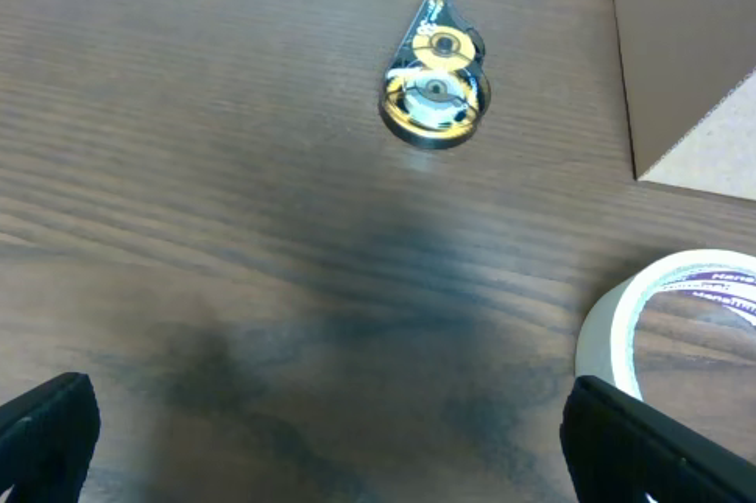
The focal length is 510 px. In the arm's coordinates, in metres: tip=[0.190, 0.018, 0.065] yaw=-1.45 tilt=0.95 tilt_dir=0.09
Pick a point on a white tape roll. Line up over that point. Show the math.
White tape roll: pixel (730, 277)
Going straight down, the gripper lands at: (313, 440)
Gap right in the image ≈ 0.144 m
Gap up in the image ≈ 0.051 m
Image right, in the arm's axes = (cos(yaw), sin(yaw)) = (cos(-1.45), sin(-1.45)) = (0.121, -0.993)
Image up, in the arm's axes = (-sin(yaw), cos(yaw)) = (0.993, 0.121)
Move = gap right * image right + gap up * image up = 0.144 * (0.121, -0.993) + 0.051 * (0.993, 0.121) = (0.068, -0.137) m
Target = tip + move = (0.190, 0.018) + (0.068, -0.137) = (0.258, -0.119) m
Distance to move = sqrt(0.068^2 + (-0.137)^2) = 0.153 m
Already lined up (within 0.02 m)? 0.153 >= 0.02, so no
